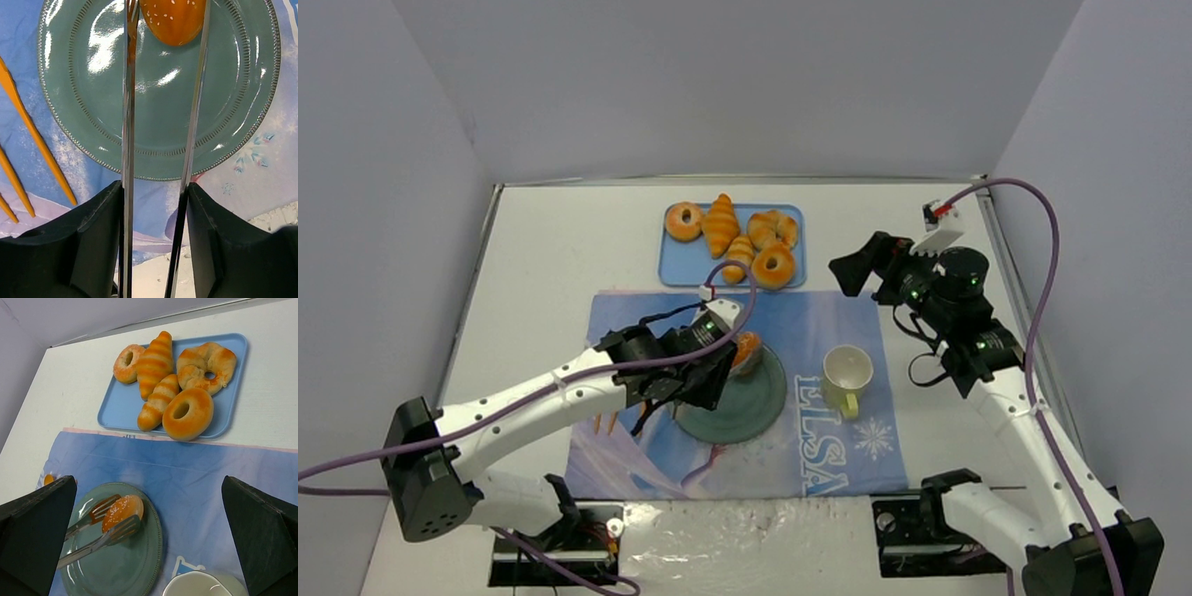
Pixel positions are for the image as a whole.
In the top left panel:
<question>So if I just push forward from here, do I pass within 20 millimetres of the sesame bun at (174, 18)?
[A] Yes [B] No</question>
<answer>B</answer>
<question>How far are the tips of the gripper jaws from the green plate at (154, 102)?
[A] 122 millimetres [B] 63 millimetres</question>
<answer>A</answer>
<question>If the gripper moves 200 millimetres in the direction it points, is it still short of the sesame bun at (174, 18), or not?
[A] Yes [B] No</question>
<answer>B</answer>
